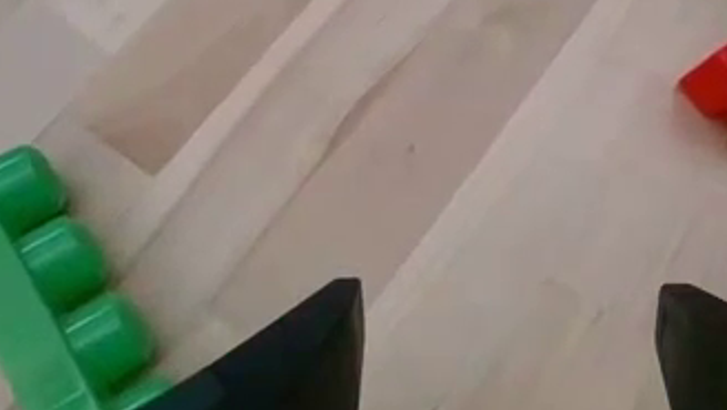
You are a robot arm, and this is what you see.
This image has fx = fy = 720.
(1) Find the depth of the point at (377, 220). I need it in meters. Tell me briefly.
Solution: It's 0.265 meters away.
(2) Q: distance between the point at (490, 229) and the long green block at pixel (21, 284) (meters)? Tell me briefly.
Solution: Best guess: 0.157 meters.
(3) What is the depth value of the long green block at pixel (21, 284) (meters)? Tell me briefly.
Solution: Around 0.234 meters.
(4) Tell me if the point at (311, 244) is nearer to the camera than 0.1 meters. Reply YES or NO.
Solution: NO
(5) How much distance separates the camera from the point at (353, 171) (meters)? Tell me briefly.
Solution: Maybe 0.270 meters.
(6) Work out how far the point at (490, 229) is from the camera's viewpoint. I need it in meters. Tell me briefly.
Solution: It's 0.261 meters away.
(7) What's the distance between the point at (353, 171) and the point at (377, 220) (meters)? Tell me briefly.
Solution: Around 0.021 meters, point to point.
